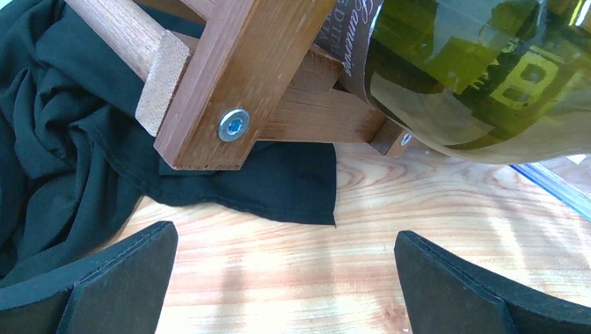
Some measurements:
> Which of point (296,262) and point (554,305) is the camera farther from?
Point (296,262)
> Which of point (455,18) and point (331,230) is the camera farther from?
Point (331,230)
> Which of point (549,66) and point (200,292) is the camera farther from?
Point (200,292)
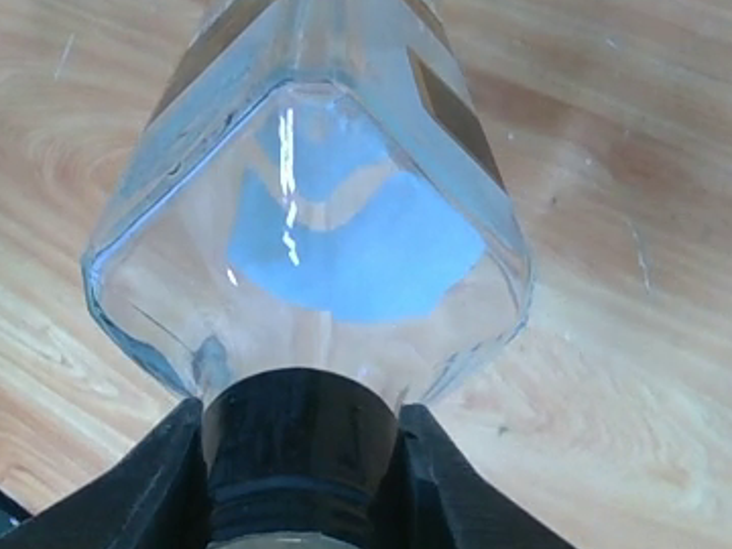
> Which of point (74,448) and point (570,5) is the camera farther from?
Point (74,448)
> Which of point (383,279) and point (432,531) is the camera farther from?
Point (383,279)
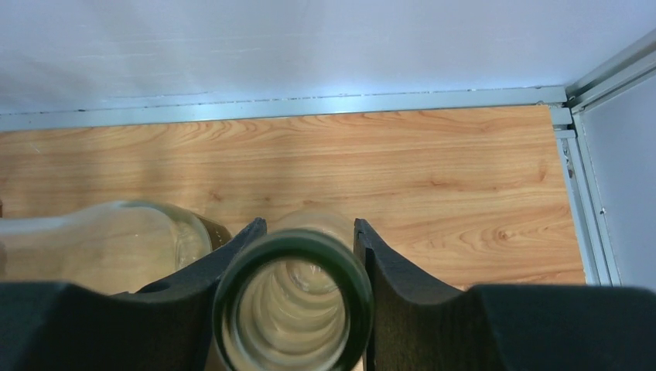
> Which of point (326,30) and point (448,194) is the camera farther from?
Point (448,194)
